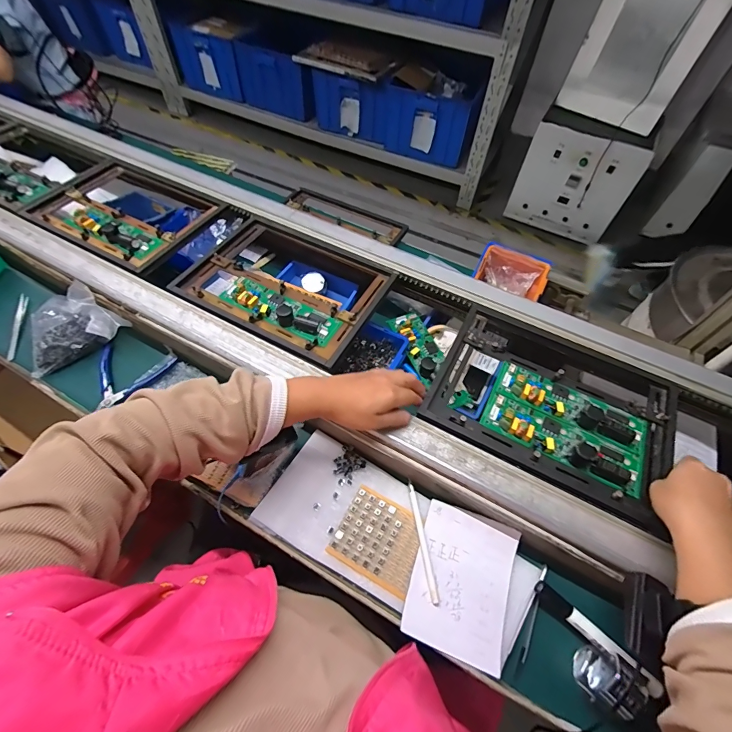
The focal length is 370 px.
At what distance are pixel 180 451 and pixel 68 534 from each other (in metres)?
0.100

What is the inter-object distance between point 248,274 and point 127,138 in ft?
3.683

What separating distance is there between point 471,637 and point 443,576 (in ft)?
0.197

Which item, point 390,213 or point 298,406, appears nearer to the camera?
point 298,406

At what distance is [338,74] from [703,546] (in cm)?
234.0

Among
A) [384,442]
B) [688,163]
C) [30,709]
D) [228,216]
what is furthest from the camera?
[688,163]

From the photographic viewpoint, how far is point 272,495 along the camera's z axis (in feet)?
1.512

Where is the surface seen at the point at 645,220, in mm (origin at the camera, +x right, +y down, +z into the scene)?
(1616, -843, 2144)

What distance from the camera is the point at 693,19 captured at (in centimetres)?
150.0

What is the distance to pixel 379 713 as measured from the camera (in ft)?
0.820

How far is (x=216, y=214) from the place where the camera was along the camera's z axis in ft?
2.339

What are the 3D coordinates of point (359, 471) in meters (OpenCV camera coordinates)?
(-0.009, 0.136, 0.479)

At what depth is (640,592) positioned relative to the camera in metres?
0.342

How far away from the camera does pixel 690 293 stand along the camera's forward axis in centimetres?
92.7

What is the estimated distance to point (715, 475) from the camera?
14.55 inches

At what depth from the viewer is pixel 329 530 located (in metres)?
0.440

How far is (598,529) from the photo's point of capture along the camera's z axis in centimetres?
39.4

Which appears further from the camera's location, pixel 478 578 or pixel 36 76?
pixel 36 76

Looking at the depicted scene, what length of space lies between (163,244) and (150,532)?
573 mm

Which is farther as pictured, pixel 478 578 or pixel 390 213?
pixel 390 213

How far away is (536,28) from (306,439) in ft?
8.314

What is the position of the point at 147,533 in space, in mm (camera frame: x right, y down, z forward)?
(-446, 343, 758)

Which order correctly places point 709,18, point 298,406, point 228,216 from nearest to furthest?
point 298,406, point 228,216, point 709,18
